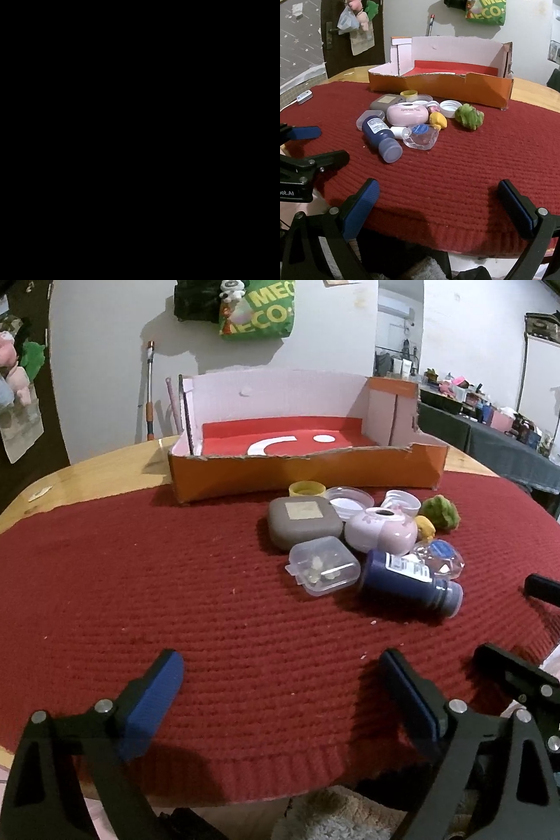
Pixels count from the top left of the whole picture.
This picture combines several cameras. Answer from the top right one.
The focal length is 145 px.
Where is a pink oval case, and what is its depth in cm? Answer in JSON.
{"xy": [407, 114], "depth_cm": 15.9}
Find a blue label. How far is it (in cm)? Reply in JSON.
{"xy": [420, 129], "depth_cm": 14.8}
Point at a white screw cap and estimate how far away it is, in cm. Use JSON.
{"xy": [451, 108], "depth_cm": 20.6}
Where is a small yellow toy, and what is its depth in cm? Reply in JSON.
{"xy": [438, 120], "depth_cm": 16.6}
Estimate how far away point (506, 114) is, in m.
0.211
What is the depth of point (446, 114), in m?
0.196
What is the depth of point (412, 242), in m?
0.080
